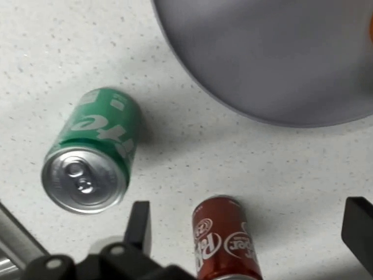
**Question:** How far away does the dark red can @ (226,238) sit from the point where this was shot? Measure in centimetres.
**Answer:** Maybe 31.6 cm.

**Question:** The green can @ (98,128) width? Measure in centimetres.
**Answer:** I'd put it at 5.2 cm.

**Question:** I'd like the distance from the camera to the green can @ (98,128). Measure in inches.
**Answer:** The depth is 9.3 in.

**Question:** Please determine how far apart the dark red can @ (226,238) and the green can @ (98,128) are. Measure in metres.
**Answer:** Approximately 0.151 m.

